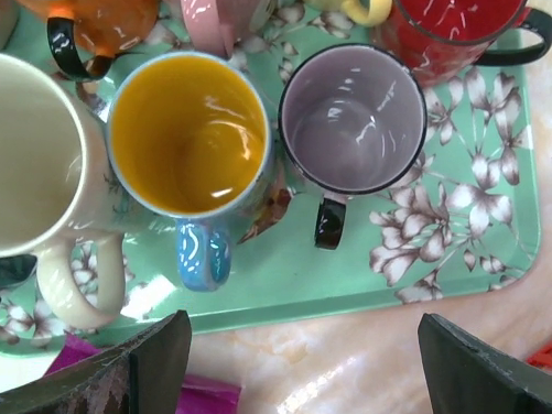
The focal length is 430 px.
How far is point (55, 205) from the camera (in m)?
0.303
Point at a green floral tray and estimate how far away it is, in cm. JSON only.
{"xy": [454, 230], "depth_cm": 35.1}
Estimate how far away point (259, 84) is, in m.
0.335
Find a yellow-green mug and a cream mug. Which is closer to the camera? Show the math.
Yellow-green mug: at (371, 15), depth: about 26.1 cm
Cream mug: at (43, 194), depth: about 28.9 cm
Compare the depths: 26.1 < 28.9
Closer to the camera: yellow-green mug
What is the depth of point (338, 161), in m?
0.337
